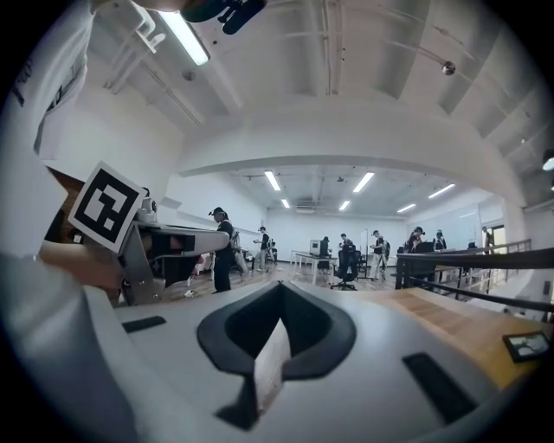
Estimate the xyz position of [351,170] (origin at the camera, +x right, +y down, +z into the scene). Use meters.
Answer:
(2.204, -1.536, 3.680)

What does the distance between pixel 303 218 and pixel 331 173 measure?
221.6 cm

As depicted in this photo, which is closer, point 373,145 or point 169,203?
point 373,145

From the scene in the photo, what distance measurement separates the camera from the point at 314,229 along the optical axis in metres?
5.345

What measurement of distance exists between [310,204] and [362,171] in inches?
96.55

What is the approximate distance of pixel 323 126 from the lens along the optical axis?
152.1cm

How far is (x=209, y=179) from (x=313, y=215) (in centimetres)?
411.9

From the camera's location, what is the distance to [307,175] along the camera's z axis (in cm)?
417.9

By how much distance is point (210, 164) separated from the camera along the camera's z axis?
183.2cm

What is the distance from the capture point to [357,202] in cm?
522.1

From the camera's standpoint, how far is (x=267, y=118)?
174.9 cm

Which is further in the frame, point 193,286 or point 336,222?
point 336,222

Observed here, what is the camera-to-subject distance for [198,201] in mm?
2804

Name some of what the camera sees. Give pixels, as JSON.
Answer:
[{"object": "table", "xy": [471, 325]}]

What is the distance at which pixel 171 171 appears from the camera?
203.7 centimetres

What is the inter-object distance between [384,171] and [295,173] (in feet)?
9.229

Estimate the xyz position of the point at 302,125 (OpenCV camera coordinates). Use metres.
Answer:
(0.305, -1.299, 1.589)

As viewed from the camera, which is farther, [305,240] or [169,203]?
[305,240]
